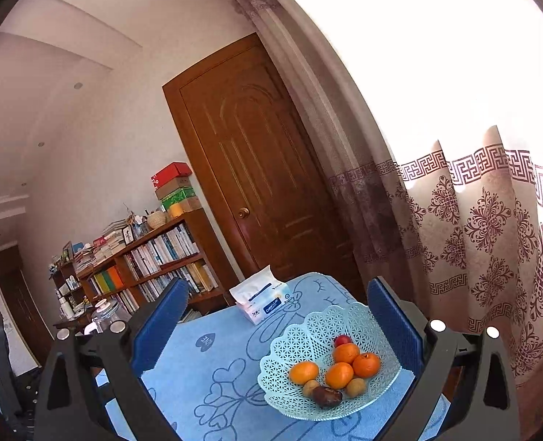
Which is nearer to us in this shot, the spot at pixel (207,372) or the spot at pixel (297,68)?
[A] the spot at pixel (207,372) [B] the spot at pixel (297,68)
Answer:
[A]
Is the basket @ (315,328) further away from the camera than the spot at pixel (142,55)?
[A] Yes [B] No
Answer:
[B]
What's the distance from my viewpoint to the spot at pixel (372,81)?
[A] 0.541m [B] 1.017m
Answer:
[A]
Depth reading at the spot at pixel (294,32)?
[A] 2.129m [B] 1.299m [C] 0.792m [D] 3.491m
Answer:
[C]
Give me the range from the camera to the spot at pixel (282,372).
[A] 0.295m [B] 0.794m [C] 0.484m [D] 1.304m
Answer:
[A]
